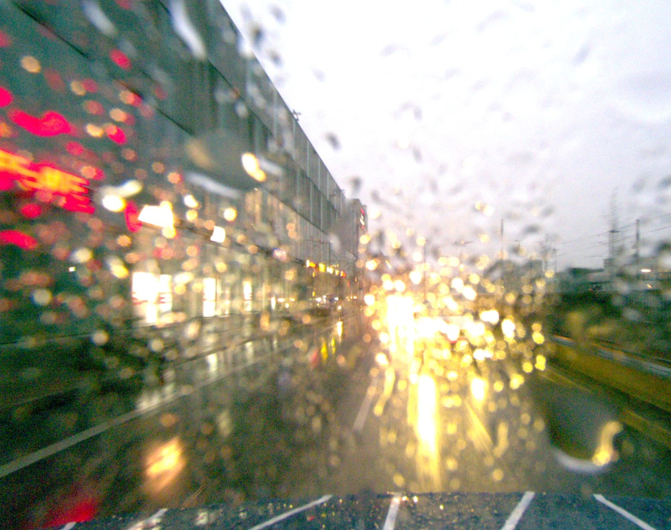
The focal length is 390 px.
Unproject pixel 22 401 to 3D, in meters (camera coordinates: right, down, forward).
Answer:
(-4.89, 2.22, 7.01)

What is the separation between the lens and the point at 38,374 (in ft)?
30.4

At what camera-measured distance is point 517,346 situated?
31.1 ft

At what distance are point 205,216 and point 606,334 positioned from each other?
19.4 m

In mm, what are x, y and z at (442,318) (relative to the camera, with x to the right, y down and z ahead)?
(2983, 1463, 10324)

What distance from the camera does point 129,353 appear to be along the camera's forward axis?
10484mm

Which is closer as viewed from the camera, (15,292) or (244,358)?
(15,292)

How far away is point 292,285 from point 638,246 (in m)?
37.5

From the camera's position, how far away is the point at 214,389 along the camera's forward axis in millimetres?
7797

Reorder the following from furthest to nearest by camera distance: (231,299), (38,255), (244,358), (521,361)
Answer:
1. (231,299)
2. (244,358)
3. (38,255)
4. (521,361)

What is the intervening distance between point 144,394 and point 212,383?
2.28m

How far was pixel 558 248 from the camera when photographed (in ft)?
86.1

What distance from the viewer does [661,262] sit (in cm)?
6263

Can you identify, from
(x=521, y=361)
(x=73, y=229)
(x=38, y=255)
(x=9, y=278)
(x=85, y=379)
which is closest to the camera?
(x=521, y=361)

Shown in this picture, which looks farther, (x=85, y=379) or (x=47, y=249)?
(x=47, y=249)

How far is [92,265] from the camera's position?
14322 millimetres

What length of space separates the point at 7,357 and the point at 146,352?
4.38 m

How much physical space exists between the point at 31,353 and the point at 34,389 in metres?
4.93

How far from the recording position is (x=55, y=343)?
12.8 m

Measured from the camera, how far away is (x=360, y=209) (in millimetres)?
80669

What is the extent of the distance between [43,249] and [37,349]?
2.86 m

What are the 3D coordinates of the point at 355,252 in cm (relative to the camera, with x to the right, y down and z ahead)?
(439, -225, 7412)

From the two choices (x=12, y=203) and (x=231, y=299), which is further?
(x=231, y=299)
